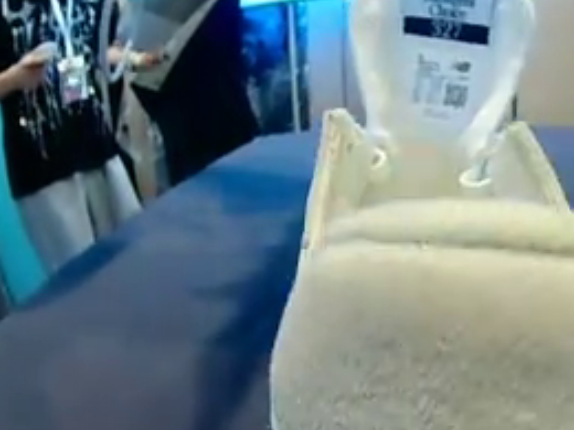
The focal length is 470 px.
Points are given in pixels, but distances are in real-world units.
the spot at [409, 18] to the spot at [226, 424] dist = 0.185 metres
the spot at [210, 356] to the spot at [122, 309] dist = 0.114 metres
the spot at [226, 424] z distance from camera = 0.192 metres
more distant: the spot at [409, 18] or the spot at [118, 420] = The spot at [118, 420]
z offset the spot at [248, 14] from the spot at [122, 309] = 1.718 metres
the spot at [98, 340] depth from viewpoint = 0.290 metres
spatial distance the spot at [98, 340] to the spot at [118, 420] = 0.092 metres
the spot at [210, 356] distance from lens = 0.247 metres
